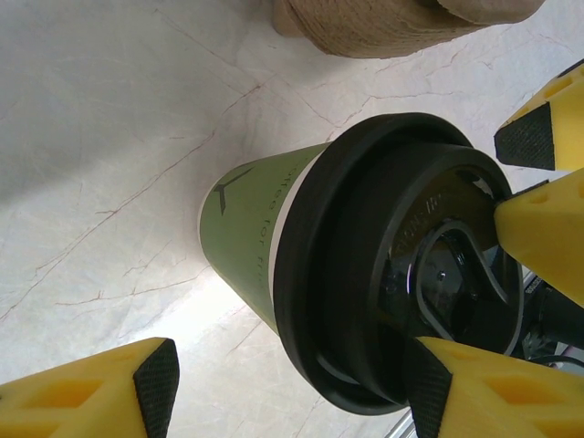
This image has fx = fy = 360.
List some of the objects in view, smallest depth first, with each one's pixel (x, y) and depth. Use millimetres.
green paper coffee cup: [303, 236]; 88 mm
brown cardboard object: [349, 28]; 136 mm

